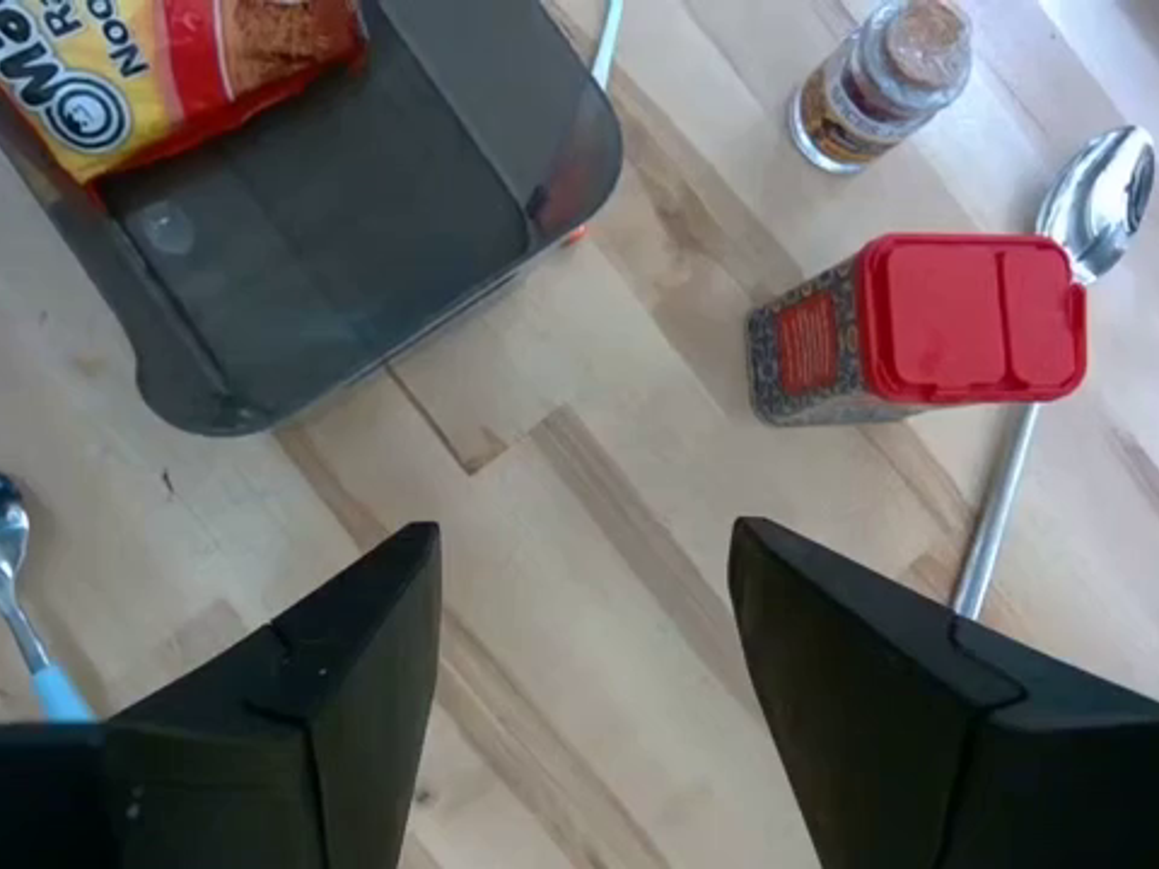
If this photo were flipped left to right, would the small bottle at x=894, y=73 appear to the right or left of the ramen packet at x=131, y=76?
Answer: left
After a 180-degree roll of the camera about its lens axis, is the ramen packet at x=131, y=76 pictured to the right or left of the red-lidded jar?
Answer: right
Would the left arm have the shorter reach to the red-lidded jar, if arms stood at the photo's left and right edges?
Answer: no
